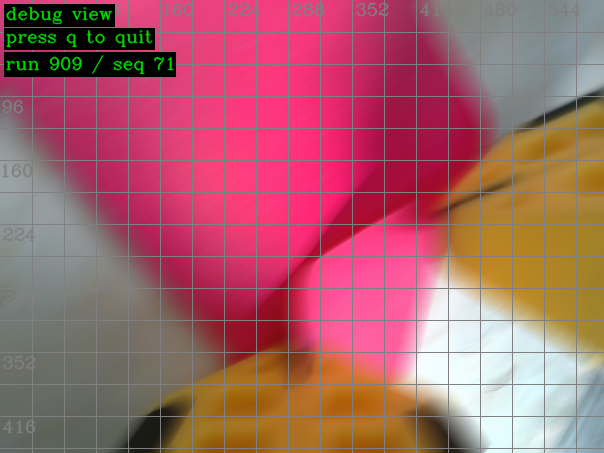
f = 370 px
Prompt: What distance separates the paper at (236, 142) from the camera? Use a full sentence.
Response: The distance from the camera to the paper at (236, 142) is 8 centimetres.

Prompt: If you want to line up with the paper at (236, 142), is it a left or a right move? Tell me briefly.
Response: Measured against the claw, the paper at (236, 142) lies left.

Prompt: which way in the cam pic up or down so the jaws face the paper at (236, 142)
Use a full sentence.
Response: Per the wrist feed, pointing the jaws at the paper at (236, 142) needs a move up.

